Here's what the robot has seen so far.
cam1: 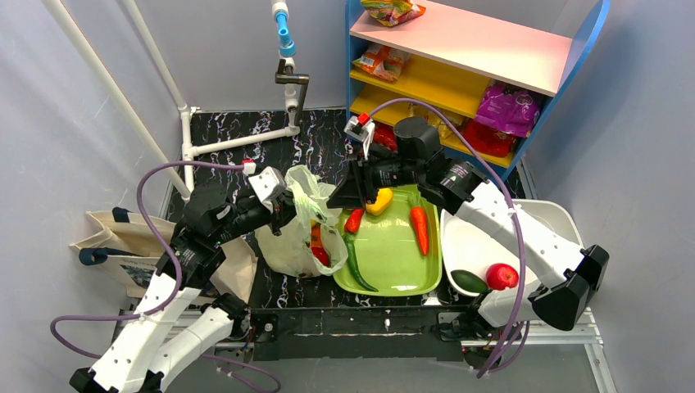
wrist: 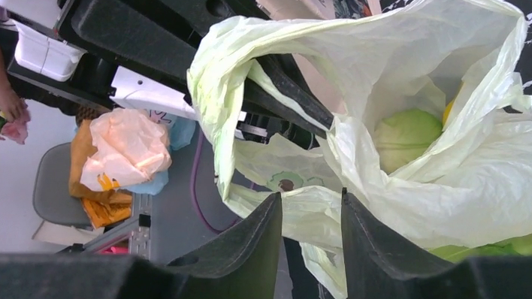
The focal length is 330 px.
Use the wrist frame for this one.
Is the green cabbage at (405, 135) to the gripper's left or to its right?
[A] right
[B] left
[A] right
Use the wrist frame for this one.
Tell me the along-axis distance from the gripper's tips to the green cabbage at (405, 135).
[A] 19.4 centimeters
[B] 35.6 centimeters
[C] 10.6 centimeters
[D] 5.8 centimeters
[A] 19.4 centimeters
